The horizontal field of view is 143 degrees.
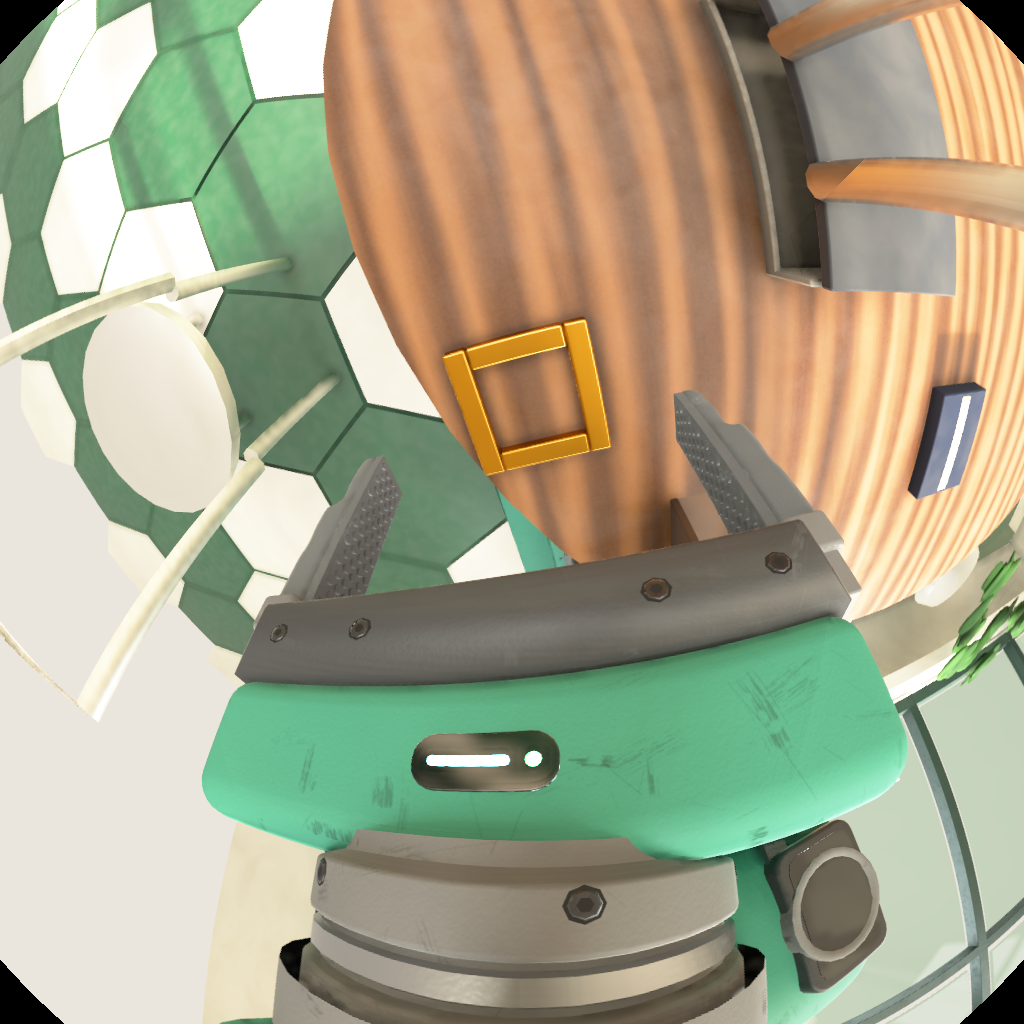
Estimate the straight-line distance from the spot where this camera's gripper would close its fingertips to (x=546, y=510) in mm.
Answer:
166

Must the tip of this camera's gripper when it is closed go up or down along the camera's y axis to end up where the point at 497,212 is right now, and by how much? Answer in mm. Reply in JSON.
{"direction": "up", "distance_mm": 143}

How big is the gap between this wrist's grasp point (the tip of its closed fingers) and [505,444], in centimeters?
13.0

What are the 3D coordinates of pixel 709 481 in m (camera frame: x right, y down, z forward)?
(0.059, -0.009, 0.112)

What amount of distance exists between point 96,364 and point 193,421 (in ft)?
0.936

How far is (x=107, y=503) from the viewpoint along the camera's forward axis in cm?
123.2

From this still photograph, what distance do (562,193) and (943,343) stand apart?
358 millimetres

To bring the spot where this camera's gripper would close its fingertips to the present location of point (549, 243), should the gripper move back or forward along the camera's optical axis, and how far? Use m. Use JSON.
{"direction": "forward", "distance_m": 0.047}

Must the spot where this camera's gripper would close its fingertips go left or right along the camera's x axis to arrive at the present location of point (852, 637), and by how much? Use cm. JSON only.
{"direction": "right", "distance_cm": 4.0}

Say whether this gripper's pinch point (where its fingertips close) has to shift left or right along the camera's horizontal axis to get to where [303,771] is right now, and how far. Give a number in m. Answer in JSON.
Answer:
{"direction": "left", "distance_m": 0.036}

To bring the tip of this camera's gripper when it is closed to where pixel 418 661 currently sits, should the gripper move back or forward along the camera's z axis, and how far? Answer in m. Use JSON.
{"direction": "back", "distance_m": 0.091}

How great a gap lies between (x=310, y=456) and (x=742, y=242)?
3.919 ft

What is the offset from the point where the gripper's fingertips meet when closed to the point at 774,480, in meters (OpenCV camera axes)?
(0.058, 0.017, -0.065)

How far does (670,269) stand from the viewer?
203 mm

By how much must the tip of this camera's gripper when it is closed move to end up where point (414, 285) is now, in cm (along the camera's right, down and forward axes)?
(-6.4, -10.9, 6.2)

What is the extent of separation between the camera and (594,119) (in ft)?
0.490

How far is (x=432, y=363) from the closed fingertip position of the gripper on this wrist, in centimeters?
13.1

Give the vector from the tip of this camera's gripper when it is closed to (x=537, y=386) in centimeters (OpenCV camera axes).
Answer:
(1.0, -5.5, 10.2)

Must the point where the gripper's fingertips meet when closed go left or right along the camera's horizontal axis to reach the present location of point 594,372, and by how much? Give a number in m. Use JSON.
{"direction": "right", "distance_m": 0.044}

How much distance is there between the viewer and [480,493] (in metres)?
1.197
